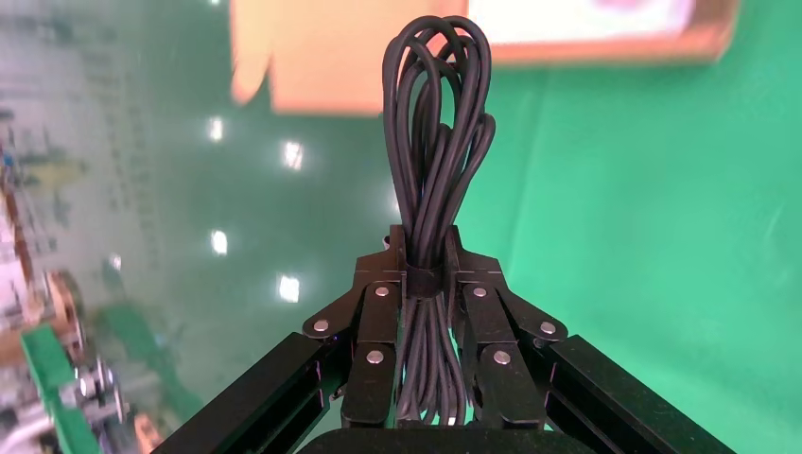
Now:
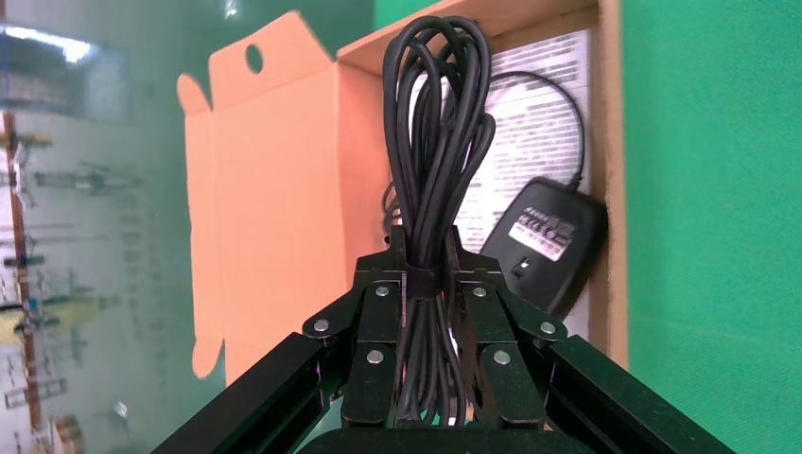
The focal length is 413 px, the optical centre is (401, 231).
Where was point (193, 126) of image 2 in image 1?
out of view
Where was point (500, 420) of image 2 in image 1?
on the gripper
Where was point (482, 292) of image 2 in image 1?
on the gripper
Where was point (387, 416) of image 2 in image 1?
on the gripper
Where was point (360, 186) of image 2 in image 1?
out of view
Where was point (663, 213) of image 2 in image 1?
out of view
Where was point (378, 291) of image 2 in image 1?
on the gripper
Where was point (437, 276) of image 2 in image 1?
moved
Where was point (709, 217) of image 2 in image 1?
out of view
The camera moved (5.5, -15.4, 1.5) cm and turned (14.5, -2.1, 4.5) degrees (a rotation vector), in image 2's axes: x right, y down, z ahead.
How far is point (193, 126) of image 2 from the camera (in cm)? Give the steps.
Match in image 1: out of view, so can't triangulate
Depth ≈ 43.2 cm
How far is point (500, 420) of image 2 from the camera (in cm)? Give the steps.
Match in image 1: it moves with the camera, so can't triangulate
Depth ≈ 7.9 cm
